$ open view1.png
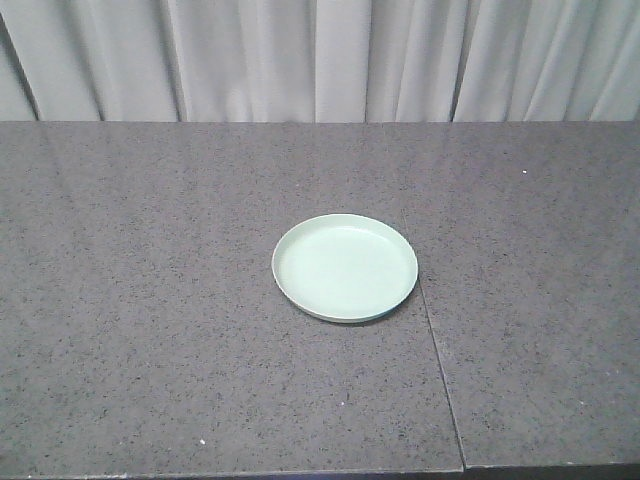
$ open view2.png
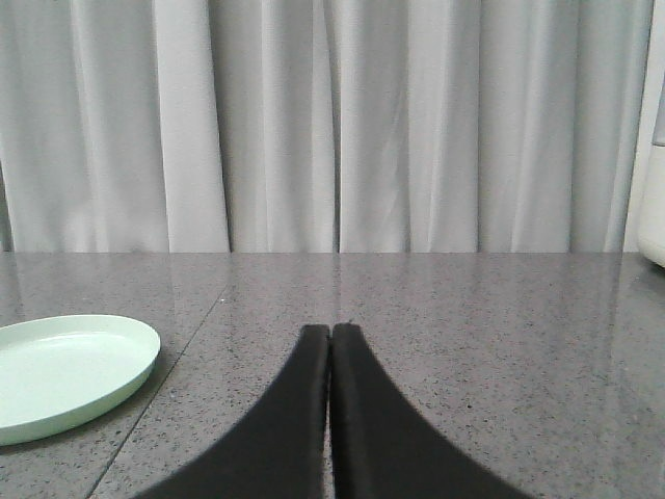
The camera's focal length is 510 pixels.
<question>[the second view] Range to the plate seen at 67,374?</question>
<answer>419 mm, roughly.</answer>
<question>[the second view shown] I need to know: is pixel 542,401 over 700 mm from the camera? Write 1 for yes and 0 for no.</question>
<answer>0</answer>
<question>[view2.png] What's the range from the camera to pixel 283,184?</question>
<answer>760 mm from the camera.</answer>
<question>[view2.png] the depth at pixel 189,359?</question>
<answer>Approximately 451 mm.</answer>
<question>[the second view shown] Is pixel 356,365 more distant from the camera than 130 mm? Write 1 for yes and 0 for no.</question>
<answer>0</answer>
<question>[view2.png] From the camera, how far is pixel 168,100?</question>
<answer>Approximately 741 mm.</answer>
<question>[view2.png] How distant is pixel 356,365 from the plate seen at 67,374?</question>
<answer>That's roughly 401 mm.</answer>
